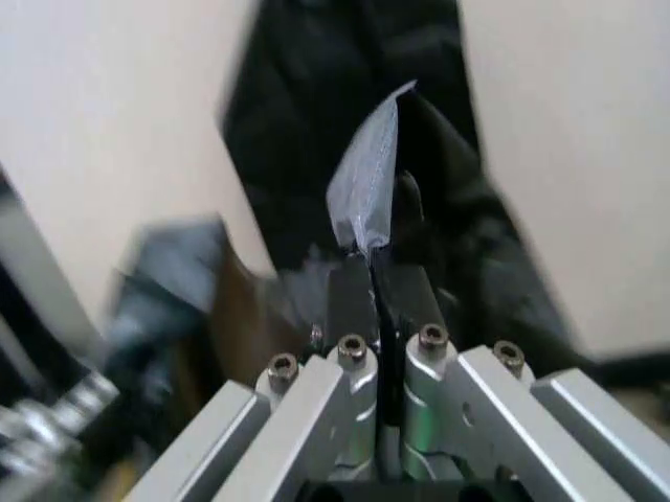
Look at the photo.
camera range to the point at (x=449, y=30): 32.8 centimeters.
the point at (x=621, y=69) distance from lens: 35.8 centimeters.
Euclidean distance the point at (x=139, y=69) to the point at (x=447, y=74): 41.1 centimeters.
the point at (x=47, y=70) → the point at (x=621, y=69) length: 74.8 centimeters.
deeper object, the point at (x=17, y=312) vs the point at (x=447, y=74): The point at (x=17, y=312).
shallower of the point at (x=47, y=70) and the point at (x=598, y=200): The point at (x=598, y=200).
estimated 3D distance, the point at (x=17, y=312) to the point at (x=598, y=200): 132.5 centimeters.
